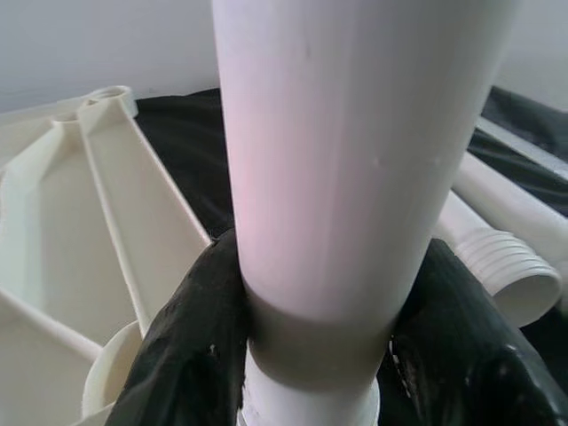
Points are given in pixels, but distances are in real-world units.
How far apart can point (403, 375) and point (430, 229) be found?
0.093ft

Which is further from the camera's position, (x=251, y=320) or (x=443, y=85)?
(x=251, y=320)

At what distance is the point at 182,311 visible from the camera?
6.0 centimetres

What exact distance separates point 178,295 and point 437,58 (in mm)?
55

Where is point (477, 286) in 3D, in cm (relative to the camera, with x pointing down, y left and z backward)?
(1.4, -3.4, -6.3)

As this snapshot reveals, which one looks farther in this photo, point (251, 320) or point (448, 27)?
point (251, 320)

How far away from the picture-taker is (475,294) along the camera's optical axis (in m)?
0.061

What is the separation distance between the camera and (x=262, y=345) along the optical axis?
74mm

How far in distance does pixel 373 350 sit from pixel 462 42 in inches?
2.18

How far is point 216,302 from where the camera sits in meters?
0.061

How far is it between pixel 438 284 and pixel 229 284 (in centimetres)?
3.7

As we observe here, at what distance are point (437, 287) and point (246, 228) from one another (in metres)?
0.035

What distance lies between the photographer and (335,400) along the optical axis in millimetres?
79

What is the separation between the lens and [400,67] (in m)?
0.048

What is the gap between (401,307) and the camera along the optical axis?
67 mm

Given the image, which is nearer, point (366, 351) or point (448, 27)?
point (448, 27)

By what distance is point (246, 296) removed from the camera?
69mm

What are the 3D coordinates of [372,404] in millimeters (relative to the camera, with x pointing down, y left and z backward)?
(50, -23, -92)

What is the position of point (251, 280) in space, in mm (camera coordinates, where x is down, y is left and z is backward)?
(13, 5, -65)

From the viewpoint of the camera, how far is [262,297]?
0.065 meters
